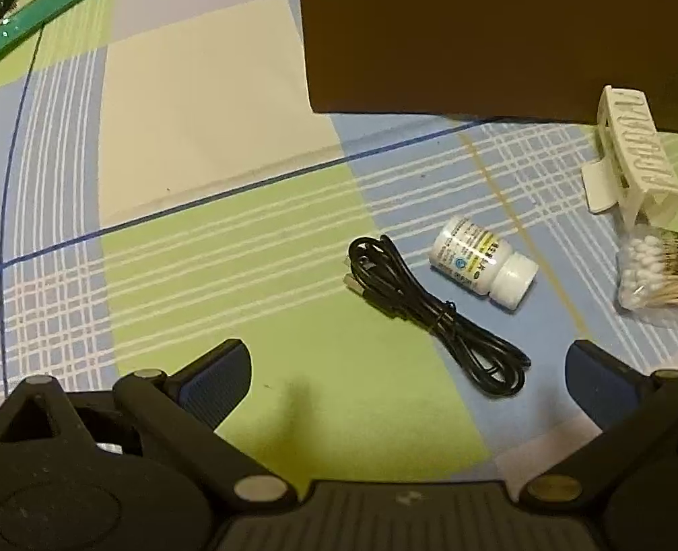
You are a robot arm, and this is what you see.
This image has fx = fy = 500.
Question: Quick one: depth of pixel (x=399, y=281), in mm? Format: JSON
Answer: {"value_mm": 214}

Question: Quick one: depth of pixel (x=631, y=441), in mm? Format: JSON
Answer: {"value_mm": 68}

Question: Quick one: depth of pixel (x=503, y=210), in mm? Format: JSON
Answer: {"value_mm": 252}

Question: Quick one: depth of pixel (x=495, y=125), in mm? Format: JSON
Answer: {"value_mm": 277}

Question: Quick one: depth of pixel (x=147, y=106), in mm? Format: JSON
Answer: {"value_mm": 292}

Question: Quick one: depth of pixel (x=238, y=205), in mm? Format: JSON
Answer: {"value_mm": 258}

